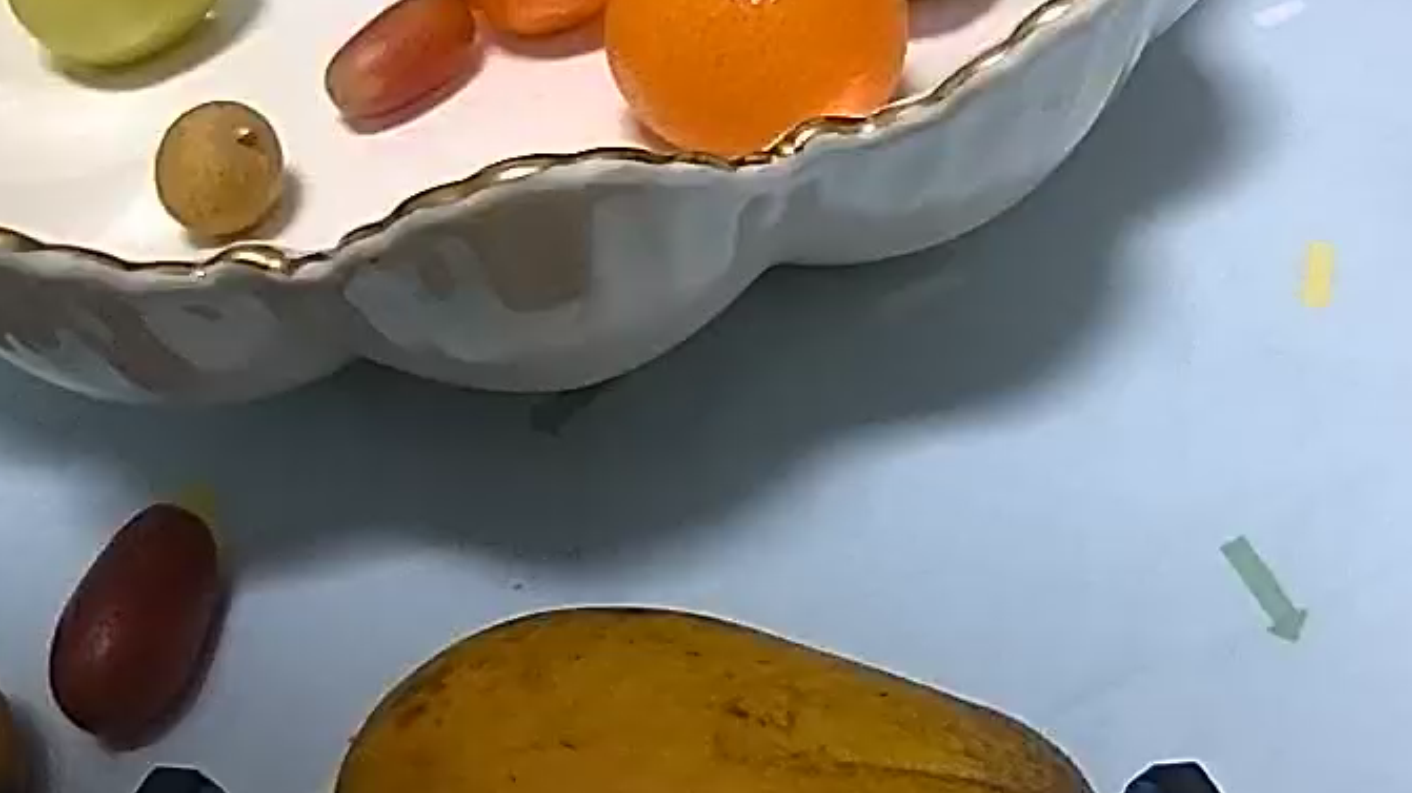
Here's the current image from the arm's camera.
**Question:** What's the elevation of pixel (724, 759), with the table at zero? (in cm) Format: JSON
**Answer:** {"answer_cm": 3.2}

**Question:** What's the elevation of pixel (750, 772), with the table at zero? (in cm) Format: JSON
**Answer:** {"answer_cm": 3.2}

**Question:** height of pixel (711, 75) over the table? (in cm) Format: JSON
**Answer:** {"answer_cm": 2.9}

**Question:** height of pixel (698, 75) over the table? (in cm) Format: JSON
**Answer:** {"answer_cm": 2.8}

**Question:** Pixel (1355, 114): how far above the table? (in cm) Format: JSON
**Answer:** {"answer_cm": 0.0}

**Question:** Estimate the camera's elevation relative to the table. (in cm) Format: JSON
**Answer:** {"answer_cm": 13.5}

